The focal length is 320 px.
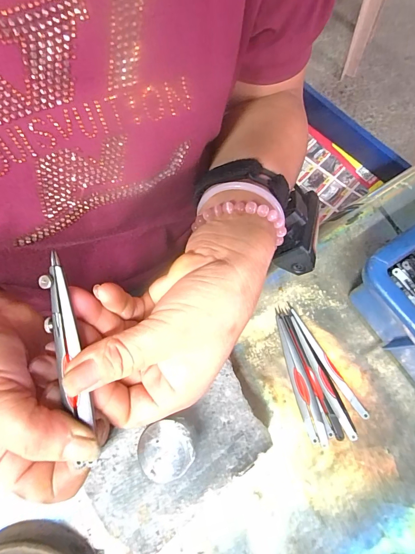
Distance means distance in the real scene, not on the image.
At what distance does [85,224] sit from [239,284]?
4.72 inches

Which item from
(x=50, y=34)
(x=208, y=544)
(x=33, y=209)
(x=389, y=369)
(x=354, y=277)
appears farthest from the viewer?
(x=354, y=277)

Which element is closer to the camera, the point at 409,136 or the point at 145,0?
the point at 145,0

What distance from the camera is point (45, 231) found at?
0.198 meters

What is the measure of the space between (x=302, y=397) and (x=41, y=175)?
0.245 m

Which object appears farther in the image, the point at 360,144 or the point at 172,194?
the point at 360,144

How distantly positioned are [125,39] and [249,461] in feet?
0.840

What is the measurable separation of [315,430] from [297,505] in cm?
5.4

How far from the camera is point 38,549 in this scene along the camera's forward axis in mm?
209

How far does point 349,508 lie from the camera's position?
23.4 cm

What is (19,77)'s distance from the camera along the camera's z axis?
14.9 centimetres

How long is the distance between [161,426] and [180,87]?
0.200m

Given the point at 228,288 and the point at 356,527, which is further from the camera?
the point at 356,527

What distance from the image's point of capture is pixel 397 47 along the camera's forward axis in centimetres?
116.6

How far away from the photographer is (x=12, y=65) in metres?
0.144

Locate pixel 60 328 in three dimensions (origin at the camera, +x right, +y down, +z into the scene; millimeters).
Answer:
(-74, 26, 159)

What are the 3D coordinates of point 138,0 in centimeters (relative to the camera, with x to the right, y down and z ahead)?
(-3.2, -13.0, 14.8)

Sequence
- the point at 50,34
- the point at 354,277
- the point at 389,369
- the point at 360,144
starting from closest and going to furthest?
1. the point at 50,34
2. the point at 389,369
3. the point at 354,277
4. the point at 360,144

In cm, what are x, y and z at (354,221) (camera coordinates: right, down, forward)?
(14.6, -5.5, 31.2)

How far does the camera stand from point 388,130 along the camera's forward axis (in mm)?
1034

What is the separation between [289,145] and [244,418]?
0.210m

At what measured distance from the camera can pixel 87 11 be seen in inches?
5.61

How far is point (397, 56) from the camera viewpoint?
3.751 ft
